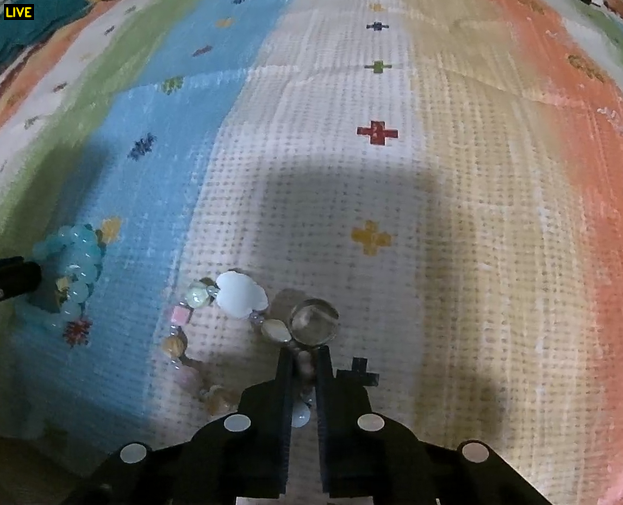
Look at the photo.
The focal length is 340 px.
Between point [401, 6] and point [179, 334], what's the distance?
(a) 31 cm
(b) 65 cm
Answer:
(a) 31 cm
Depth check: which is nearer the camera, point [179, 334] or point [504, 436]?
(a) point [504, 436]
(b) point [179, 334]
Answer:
(a) point [504, 436]
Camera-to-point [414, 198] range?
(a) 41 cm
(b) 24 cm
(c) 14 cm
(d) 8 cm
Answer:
(c) 14 cm
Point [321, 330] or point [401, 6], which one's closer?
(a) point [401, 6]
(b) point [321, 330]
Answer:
(b) point [321, 330]
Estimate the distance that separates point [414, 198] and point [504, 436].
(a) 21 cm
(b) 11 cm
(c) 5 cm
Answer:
(b) 11 cm
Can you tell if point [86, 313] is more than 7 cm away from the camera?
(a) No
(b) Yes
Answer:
(b) Yes
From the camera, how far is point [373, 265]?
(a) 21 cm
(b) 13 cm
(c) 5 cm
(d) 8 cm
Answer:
(b) 13 cm
